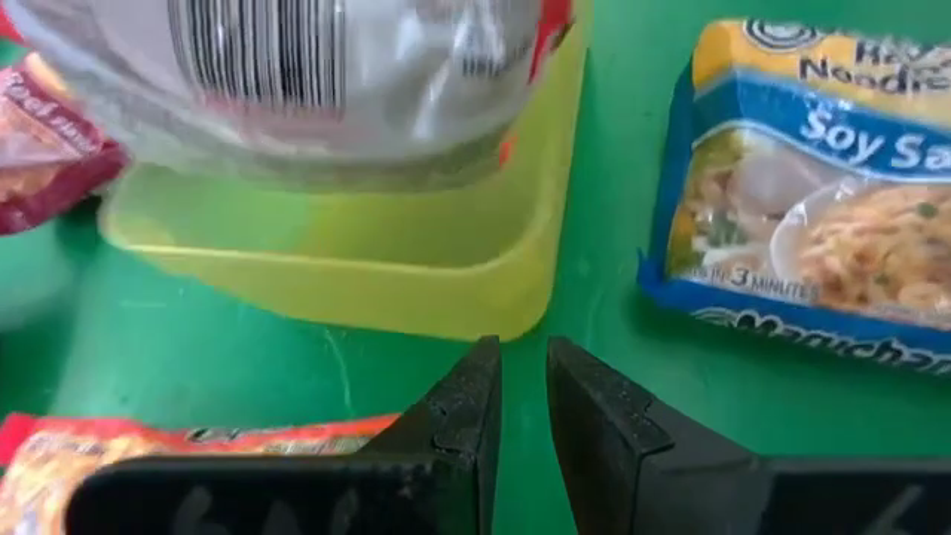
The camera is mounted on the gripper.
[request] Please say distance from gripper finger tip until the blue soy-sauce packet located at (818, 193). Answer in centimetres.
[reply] 9.6
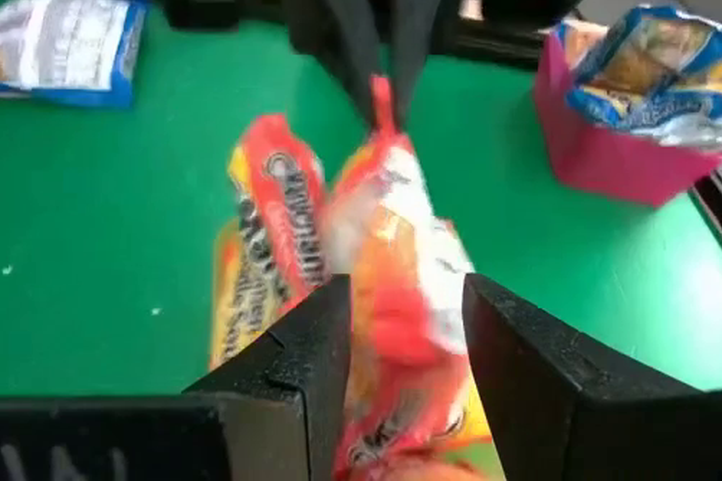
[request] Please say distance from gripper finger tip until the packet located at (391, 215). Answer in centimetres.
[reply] 2.1
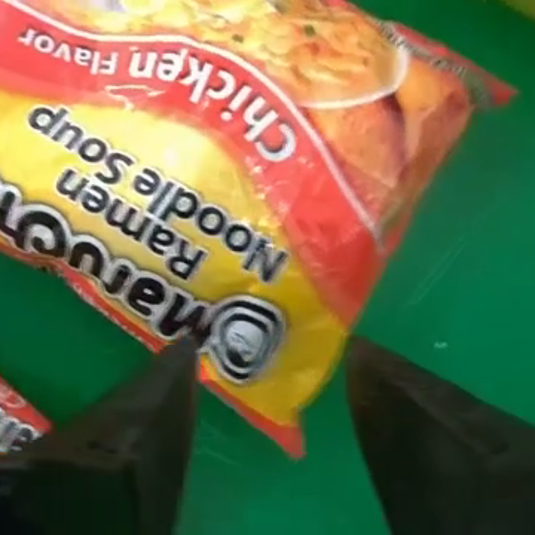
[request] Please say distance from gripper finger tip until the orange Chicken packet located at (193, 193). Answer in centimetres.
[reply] 4.1
